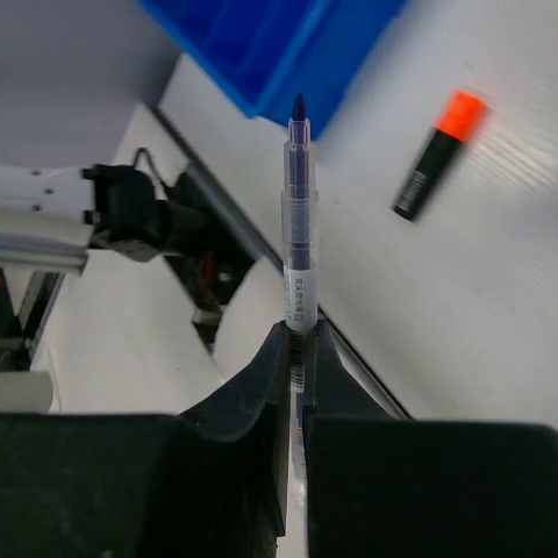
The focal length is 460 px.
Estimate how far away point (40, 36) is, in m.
0.591
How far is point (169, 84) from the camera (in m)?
0.720
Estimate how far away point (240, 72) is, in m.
0.455
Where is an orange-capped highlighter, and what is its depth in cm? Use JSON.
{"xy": [453, 130], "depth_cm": 34.8}
